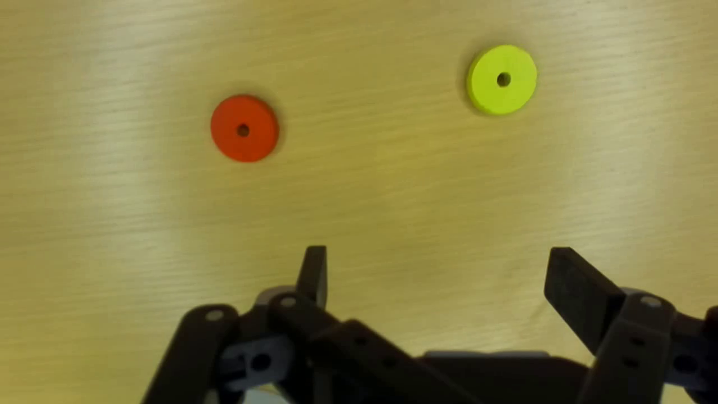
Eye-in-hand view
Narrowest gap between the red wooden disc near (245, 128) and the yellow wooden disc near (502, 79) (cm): 10.5 centimeters
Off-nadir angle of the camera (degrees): 17 degrees
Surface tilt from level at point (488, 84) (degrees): 3 degrees
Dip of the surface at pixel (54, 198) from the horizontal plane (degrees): 0 degrees
